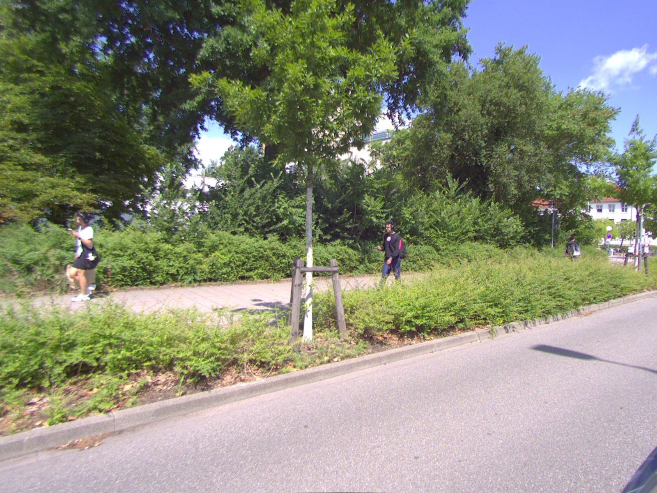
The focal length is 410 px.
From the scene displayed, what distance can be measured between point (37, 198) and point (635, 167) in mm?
21014

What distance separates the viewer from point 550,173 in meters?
21.0

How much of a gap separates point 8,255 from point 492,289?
9433 millimetres

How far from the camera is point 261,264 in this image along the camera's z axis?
11.3m

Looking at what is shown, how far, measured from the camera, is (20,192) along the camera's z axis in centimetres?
1538

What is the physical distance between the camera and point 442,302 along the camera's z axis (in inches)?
240

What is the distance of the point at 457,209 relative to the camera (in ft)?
61.6

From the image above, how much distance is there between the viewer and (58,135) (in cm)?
1727

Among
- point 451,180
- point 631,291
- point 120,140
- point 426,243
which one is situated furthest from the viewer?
point 451,180

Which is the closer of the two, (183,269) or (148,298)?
(148,298)

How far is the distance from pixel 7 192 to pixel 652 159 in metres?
22.7

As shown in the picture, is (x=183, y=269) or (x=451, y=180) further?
(x=451, y=180)

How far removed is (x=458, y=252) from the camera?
16.8 metres

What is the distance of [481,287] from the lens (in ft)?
23.2

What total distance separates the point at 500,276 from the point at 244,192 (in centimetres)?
765

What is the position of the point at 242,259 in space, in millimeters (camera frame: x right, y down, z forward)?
(-2278, 334, 10875)

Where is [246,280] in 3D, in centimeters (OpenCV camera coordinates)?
(-217, 87, 1098)

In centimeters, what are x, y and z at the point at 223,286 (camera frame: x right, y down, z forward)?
(-257, 94, 1009)

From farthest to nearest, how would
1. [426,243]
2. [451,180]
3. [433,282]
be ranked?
1. [451,180]
2. [426,243]
3. [433,282]

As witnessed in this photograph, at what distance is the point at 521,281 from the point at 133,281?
8336 millimetres

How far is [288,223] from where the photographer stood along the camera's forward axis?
39.2 feet

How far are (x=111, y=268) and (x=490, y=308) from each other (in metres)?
7.88
